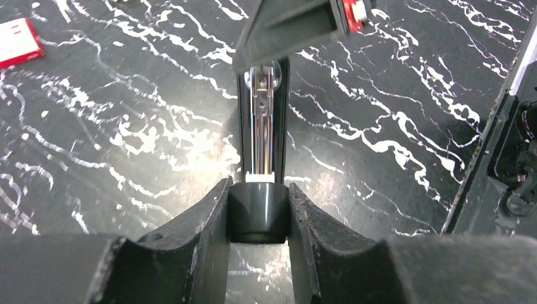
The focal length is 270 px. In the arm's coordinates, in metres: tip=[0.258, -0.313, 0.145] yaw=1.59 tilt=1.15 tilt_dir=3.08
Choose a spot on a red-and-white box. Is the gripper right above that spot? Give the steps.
Red-and-white box: pixel (21, 50)
Going straight down, the gripper lands at: (259, 187)
Gap right in the picture ≈ -0.217 m
Gap up in the picture ≈ 0.146 m
Picture right, in the arm's axes = (cos(yaw), sin(yaw)) = (cos(1.59), sin(1.59)) = (-0.019, 1.000)
Picture up, in the arm's axes = (-sin(yaw), cos(yaw)) = (-1.000, -0.019)
Move = gap right · picture right + gap up · picture up = -0.217 · (-0.019, 1.000) + 0.146 · (-1.000, -0.019) = (-0.142, -0.220) m
Goal = tip + move = (0.258, -0.313) + (-0.142, -0.220) = (0.116, -0.533) m
Distance to move = √((-0.142)² + (-0.220)²) = 0.262 m
Lined up (within 0.02 m)? 0.262 ≥ 0.02, so no
